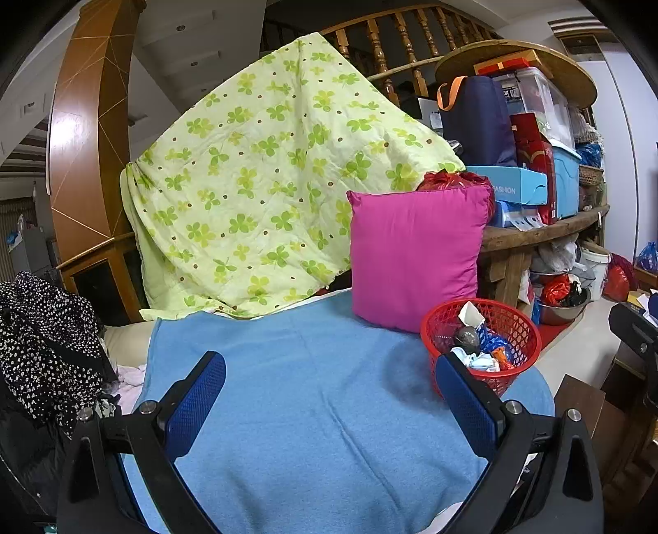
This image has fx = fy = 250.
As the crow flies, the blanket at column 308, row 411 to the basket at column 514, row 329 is 462 millimeters.
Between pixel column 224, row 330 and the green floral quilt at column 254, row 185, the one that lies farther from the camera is the green floral quilt at column 254, row 185.
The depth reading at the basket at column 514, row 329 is 417 millimeters.
